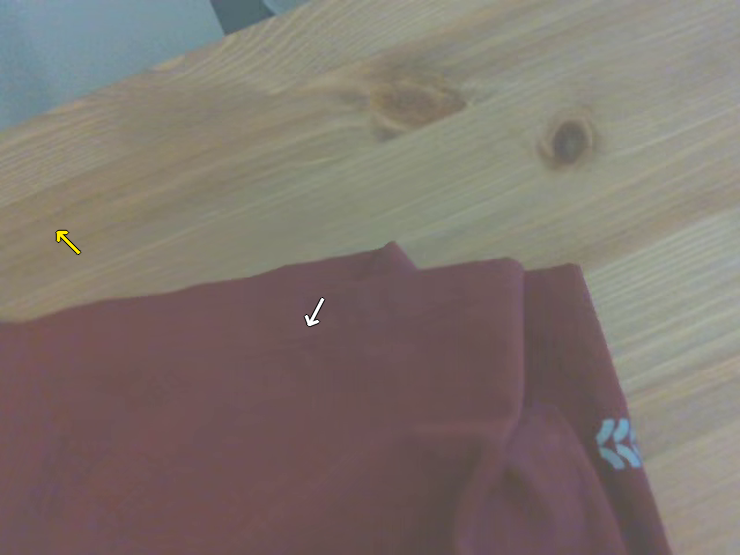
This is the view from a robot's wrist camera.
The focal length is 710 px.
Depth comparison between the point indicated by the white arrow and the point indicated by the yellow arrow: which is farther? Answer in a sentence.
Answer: Seen from the camera, of the point indicated by the white arrow and the point indicated by the yellow arrow the further one is the point indicated by the yellow arrow.
